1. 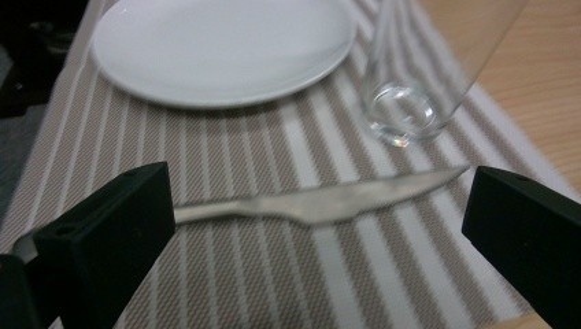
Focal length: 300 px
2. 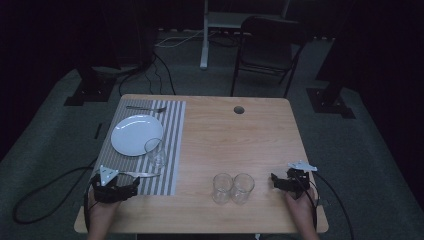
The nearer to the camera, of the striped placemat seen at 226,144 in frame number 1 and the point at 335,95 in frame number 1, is the striped placemat seen at 226,144 in frame number 1.
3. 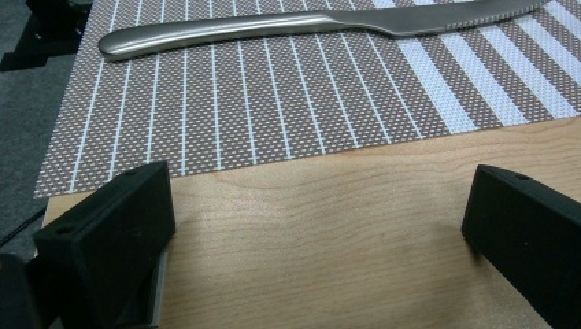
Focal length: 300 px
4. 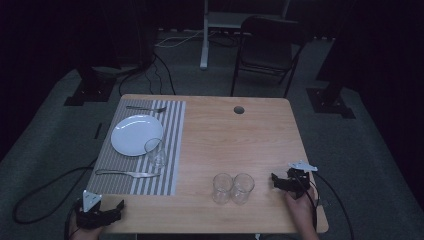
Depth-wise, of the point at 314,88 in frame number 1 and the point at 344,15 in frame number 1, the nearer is the point at 314,88 in frame number 1.
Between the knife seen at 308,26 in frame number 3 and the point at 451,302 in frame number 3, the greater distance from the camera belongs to the knife seen at 308,26 in frame number 3.
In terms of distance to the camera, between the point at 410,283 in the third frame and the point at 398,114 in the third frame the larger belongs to the point at 398,114 in the third frame.
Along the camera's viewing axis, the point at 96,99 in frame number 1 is 20.3 cm out.
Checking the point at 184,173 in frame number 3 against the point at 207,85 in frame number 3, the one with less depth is the point at 184,173 in frame number 3.
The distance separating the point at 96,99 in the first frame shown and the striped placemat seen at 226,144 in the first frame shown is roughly 10.2 cm.
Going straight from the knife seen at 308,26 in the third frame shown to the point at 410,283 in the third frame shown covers 12.1 cm.
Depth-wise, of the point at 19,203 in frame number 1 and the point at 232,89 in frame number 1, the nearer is the point at 19,203 in frame number 1.
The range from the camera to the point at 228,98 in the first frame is 19.0 cm.
